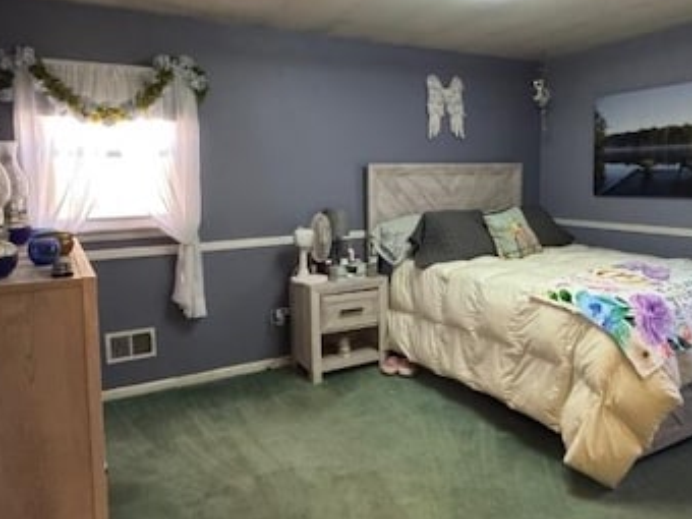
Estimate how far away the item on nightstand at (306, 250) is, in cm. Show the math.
Edge pixels: (305, 227), (305, 280)
Real span ≈ 35.6 cm
Apparent span = 280 − 227 = 53 px
Focal length ≈ 550 px
Distance from the camera = focal length × real span / apparent span = 550 × 35.6 / 53 = 369.4 cm
